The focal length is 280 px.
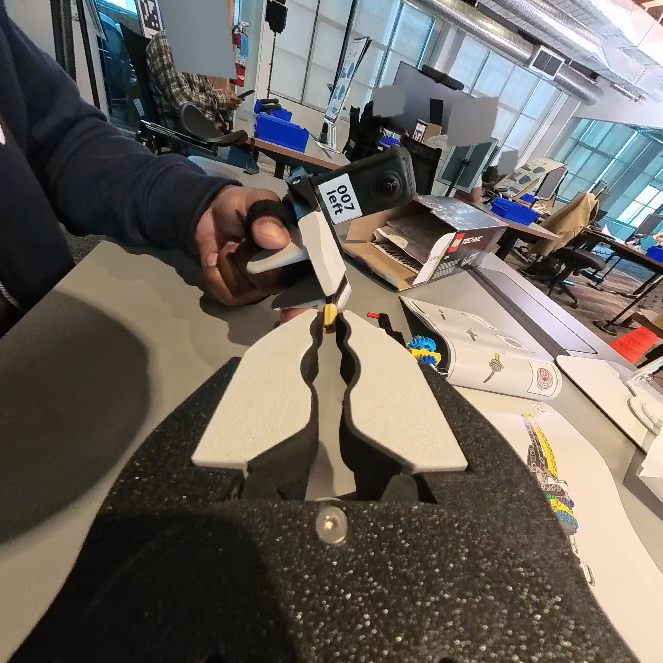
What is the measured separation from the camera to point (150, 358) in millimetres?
202

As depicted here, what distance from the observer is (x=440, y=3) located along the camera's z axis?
4684mm

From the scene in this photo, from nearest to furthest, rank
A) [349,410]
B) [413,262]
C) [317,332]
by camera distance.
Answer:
[349,410] < [317,332] < [413,262]

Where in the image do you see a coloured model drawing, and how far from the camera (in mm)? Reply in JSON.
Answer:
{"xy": [555, 488], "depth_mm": 206}

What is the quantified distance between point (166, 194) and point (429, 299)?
34.7 cm

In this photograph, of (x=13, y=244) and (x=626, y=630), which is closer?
(x=626, y=630)

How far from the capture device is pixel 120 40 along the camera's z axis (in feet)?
10.499

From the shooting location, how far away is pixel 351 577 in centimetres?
4.4

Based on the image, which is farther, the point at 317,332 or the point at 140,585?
the point at 317,332

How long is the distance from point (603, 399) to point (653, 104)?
7895 millimetres

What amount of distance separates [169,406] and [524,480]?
19.0 centimetres

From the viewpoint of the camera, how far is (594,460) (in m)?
0.230

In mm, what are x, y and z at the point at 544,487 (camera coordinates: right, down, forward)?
(155, 114, 203)

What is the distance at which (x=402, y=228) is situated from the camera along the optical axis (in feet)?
1.666

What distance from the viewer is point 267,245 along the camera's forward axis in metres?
0.172

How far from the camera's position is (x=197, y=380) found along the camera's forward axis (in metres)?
0.200

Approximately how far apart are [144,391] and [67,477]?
0.056 metres

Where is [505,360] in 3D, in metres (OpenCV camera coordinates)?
(0.168, 0.028, 0.268)
